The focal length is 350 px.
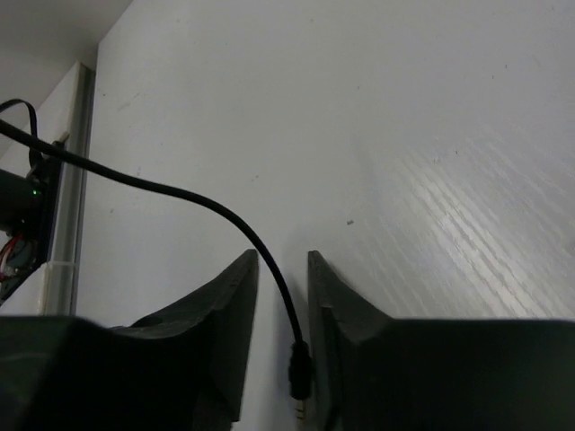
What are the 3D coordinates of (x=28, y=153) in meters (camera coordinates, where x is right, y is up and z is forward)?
(-0.417, 0.094, 0.544)

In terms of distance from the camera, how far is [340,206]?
0.509 ft

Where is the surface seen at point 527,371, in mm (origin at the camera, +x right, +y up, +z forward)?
(20, -14, 30)

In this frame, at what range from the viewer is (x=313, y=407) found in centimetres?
12.9

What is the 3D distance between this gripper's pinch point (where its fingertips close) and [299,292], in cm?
1.7

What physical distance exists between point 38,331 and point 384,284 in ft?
0.373

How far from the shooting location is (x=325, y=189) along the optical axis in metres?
0.164

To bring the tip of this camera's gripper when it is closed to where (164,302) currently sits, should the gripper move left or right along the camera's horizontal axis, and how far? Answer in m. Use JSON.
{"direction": "left", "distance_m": 0.070}

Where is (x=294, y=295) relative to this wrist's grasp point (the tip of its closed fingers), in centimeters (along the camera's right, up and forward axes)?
(0.5, -1.7, 0.3)

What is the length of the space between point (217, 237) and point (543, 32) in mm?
171

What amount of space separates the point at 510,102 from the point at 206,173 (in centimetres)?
17.0

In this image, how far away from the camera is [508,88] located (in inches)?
5.11

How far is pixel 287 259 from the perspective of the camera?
6.36 inches

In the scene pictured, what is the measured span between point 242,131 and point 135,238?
112 mm

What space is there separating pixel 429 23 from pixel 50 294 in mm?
342

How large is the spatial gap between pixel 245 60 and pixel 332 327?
8.99 inches

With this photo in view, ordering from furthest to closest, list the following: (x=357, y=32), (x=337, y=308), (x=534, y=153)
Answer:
(x=357, y=32) → (x=534, y=153) → (x=337, y=308)

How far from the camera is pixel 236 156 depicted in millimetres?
215

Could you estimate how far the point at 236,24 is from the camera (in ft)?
0.931

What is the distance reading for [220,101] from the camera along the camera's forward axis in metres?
0.253

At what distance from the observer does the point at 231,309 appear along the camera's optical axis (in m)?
0.088

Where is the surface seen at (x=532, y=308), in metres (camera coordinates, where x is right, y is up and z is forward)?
(0.068, -0.028, 0.101)

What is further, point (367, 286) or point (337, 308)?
point (367, 286)

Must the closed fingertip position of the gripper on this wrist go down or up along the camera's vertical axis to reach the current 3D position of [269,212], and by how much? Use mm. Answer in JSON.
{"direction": "up", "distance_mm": 19}

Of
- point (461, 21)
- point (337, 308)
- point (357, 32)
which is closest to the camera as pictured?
point (337, 308)

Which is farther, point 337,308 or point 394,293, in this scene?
point 394,293

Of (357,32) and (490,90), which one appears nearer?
(490,90)
